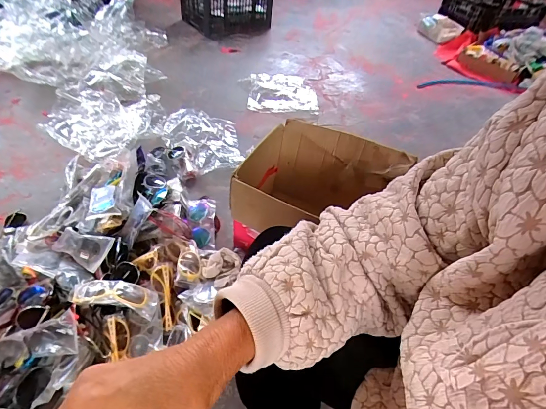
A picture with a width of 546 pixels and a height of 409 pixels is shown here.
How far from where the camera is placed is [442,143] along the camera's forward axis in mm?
1533

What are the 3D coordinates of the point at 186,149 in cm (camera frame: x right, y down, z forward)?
(-29.0, -18.2, 108.8)

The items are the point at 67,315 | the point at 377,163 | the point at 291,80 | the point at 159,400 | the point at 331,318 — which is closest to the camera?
the point at 159,400

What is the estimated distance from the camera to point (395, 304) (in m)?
0.30

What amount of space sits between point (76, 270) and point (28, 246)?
16.3cm

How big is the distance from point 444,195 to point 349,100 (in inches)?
57.25

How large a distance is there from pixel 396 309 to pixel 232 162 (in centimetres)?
87.1

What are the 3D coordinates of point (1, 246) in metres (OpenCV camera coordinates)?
(-0.653, 0.102, 0.776)

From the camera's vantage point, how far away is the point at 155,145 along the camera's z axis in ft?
3.63

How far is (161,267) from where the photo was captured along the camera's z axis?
73.3 cm

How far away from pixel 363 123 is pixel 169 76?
35.11 inches

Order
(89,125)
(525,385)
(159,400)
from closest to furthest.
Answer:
(525,385) → (159,400) → (89,125)

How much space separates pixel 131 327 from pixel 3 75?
1295mm

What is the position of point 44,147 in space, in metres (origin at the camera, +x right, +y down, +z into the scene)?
(-0.762, -0.190, 1.077)

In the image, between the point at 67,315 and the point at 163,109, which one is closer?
the point at 67,315

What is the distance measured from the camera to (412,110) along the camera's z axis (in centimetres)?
160.6

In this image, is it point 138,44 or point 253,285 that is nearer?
point 253,285

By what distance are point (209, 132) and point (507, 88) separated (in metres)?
1.94

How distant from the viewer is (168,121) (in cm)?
115.6

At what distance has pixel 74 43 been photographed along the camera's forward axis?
1373 millimetres

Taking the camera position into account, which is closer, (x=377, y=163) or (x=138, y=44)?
(x=377, y=163)

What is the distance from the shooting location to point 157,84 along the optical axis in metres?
1.39

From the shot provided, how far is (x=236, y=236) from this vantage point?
2.808 feet
